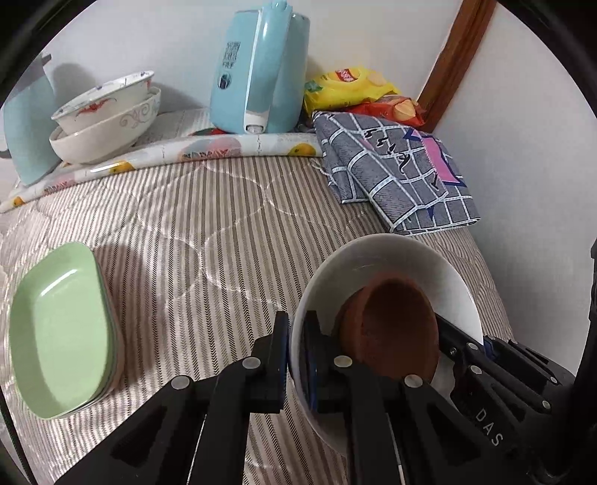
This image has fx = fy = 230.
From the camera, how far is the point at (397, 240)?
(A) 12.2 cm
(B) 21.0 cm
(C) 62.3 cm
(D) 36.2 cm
A

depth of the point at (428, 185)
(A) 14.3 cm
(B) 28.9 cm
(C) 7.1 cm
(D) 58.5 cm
B

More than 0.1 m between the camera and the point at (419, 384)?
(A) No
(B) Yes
A

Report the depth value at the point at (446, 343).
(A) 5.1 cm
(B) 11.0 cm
B

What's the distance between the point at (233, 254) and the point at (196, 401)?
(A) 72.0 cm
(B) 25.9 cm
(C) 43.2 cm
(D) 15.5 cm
D

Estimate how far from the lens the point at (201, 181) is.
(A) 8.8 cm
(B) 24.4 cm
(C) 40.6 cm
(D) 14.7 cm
B

